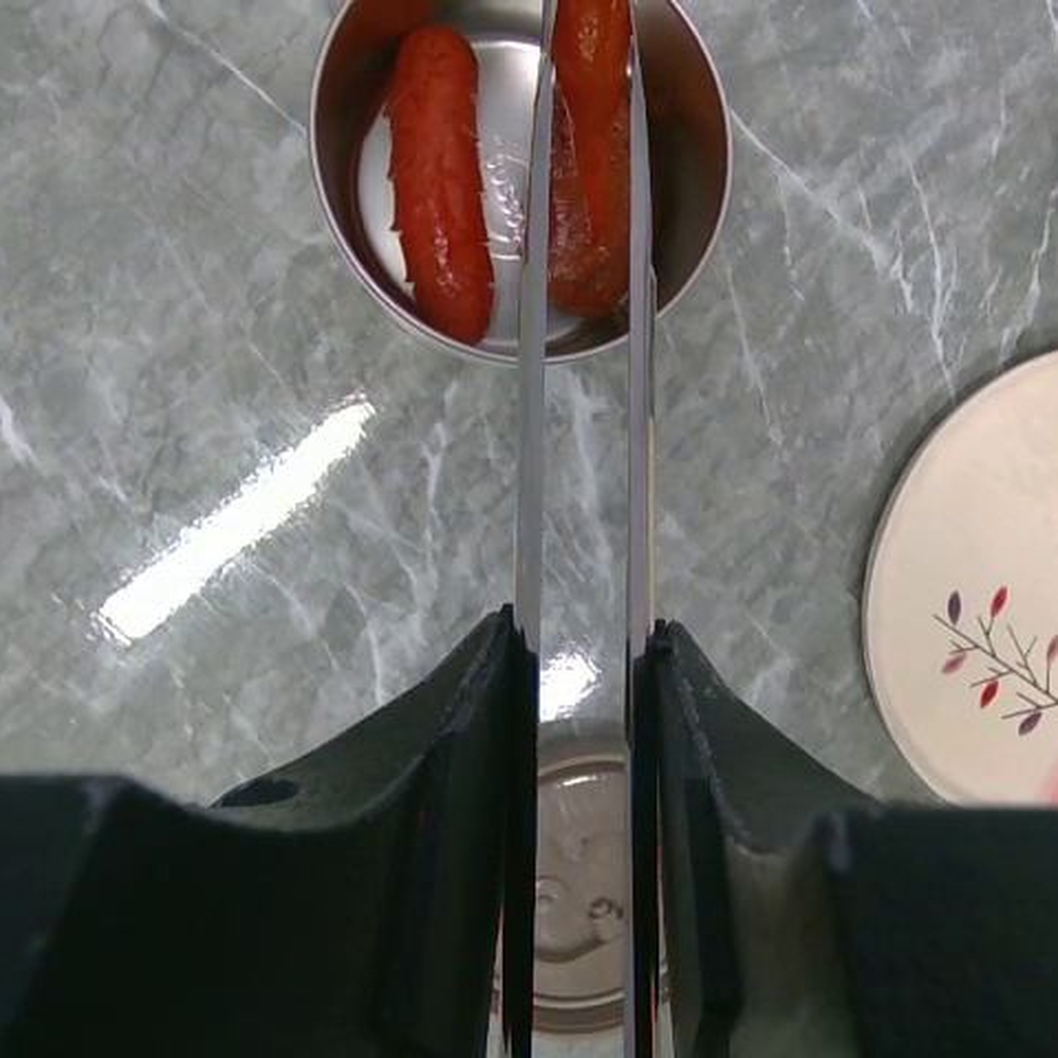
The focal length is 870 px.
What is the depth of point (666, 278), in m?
0.258
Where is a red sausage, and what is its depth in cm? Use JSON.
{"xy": [591, 177], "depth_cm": 20.1}
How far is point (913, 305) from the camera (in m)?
0.336
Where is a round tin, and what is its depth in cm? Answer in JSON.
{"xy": [333, 111], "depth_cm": 23.6}
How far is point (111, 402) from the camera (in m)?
0.275
